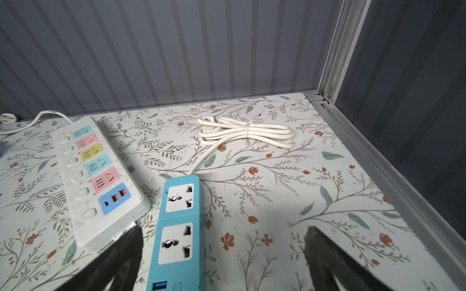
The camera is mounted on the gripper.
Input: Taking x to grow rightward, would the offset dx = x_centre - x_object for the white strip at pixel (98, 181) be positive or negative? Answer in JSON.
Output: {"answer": "positive"}
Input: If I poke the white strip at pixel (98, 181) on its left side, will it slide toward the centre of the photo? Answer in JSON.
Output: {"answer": "yes"}
